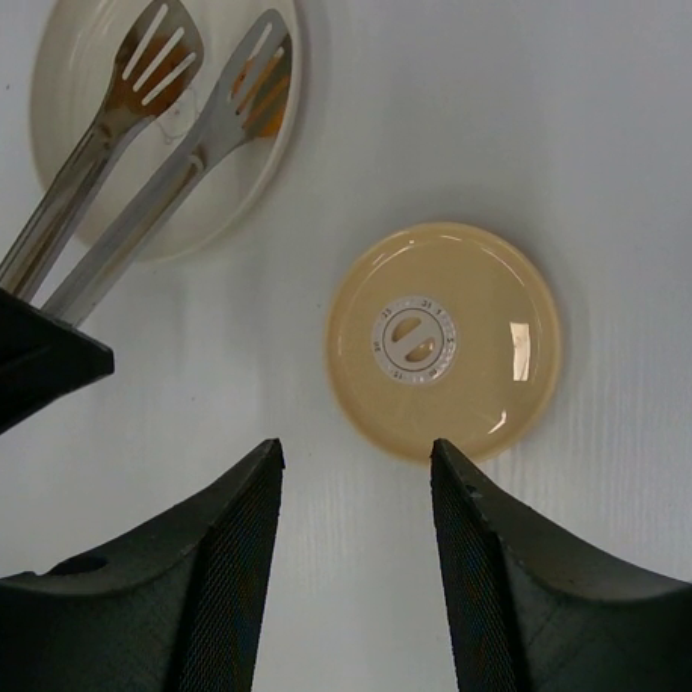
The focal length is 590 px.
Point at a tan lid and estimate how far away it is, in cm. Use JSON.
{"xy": [446, 336], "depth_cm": 27.9}
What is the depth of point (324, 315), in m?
0.317
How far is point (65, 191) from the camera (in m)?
0.267
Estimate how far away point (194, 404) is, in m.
0.356
